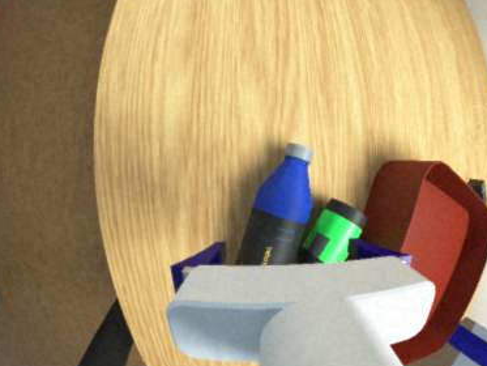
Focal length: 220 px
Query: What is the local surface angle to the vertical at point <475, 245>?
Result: 0°
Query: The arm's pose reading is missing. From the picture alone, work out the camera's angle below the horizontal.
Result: 81°
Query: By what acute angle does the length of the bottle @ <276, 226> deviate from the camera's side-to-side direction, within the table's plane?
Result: 73°
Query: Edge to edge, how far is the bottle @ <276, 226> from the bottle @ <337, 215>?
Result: 0.4 inches
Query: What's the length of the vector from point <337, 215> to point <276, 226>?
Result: 3.0 inches
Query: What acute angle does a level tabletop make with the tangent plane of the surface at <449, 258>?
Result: 1°
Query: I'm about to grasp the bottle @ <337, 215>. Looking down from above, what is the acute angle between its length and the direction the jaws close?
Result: 57°
